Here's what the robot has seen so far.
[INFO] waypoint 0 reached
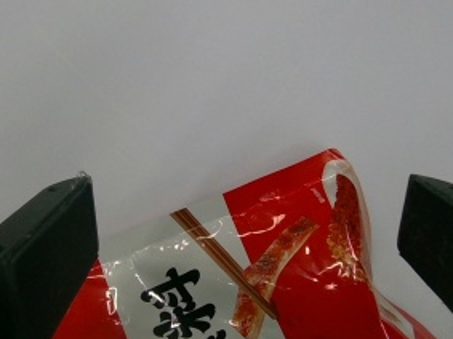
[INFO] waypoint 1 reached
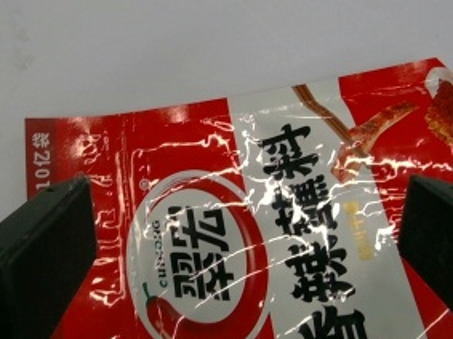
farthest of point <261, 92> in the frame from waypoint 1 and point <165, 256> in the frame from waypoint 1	point <261, 92> in the frame from waypoint 1
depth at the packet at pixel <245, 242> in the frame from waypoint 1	6.3in
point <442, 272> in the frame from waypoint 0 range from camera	3.2in
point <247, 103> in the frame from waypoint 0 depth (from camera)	7.0in
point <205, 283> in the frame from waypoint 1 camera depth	6.1in
